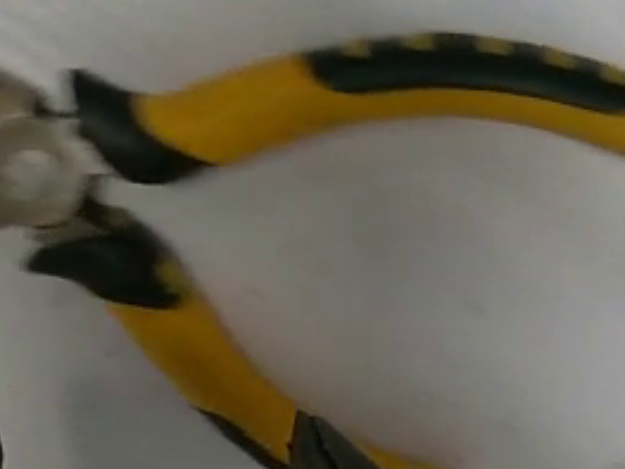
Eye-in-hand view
Prompt: What distance is the spot at (248, 77) from the camera at?
(A) 6.9 centimetres (B) 14.5 centimetres
Response: (B) 14.5 centimetres

Prompt: What distance is the spot at (250, 344) from the camera at?
(A) 17.3 centimetres (B) 10.3 centimetres
Response: (A) 17.3 centimetres

Prompt: Range to the spot at (524, 67)?
(A) 14.7 centimetres (B) 8.5 centimetres (C) 4.9 centimetres
Response: (A) 14.7 centimetres

Prompt: Is the spot at (117, 308) less than 9 centimetres out from the lens?
(A) Yes (B) No
Response: (B) No

